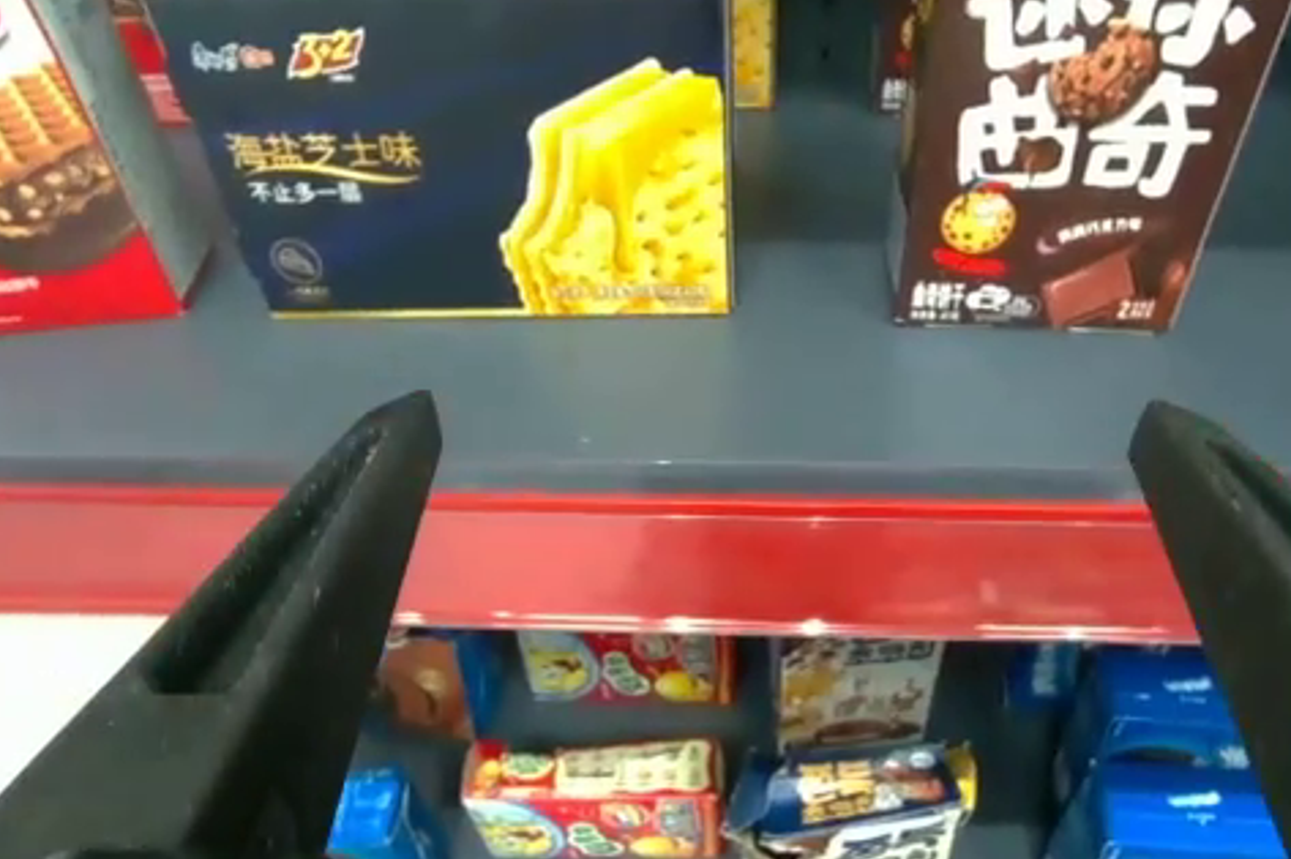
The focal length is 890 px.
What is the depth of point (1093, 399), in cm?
26.5
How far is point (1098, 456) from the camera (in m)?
0.249
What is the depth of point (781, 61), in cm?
44.4
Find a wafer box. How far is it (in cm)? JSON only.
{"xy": [20, 222], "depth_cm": 28.2}
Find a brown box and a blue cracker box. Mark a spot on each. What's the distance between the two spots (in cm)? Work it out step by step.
Brown box: pixel (1087, 80), depth: about 24.1 cm
Blue cracker box: pixel (462, 124), depth: about 26.1 cm
Difference in the image plane: about 17.6 cm
Depth difference = 26.1 - 24.1 = 2.0 cm
Straight-line distance = sqrt(difference in the image plane^2 + depth difference^2) = sqrt(17.6^2 + 2.0^2) = 17.7 cm
